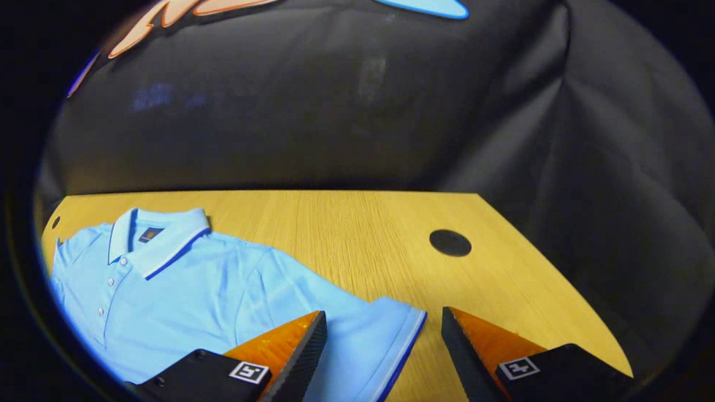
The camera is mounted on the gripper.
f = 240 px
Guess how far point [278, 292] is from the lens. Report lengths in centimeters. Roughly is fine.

18 cm

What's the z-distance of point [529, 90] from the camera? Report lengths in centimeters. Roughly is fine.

33 cm

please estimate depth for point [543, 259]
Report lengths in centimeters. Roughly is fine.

23 cm

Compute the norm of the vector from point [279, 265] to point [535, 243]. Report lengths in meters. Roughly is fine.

0.66 m

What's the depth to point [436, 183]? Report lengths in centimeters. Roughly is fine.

44 cm

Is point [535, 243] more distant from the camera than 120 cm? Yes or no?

no

